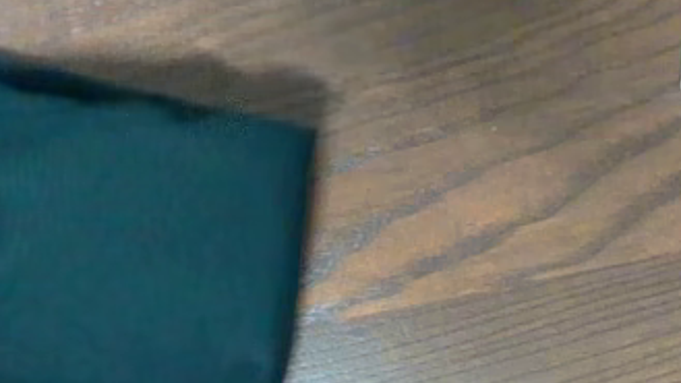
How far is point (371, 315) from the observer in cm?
25.6

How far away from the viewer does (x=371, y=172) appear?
26.2cm

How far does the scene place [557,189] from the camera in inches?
10.05

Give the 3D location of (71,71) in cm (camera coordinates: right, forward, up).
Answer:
(-10.7, 27.7, 4.7)

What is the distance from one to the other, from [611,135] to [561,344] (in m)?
0.083

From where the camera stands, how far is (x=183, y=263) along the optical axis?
256 mm

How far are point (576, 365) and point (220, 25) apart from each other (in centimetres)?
19.2

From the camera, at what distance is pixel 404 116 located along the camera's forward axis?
0.865ft

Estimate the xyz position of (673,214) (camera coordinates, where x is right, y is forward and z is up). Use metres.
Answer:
(0.128, 0.250, -0.009)

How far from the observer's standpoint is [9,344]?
25.9 centimetres

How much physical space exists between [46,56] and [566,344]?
0.767ft

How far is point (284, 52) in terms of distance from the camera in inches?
10.66

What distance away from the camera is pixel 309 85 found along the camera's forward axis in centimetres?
26.8

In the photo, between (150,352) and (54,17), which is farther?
(54,17)

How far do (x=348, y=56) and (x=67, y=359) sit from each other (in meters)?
0.159

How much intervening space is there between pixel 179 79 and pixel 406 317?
0.130 m

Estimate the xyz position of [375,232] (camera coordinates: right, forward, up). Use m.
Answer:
(0.014, 0.259, -0.016)

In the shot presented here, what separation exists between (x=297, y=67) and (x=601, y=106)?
0.391 ft

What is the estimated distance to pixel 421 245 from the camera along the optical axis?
0.257m
